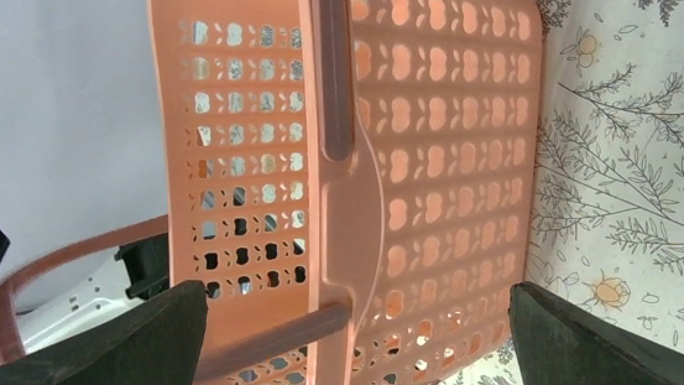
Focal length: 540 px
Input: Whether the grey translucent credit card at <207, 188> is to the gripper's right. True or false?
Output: I can't see the grey translucent credit card here.
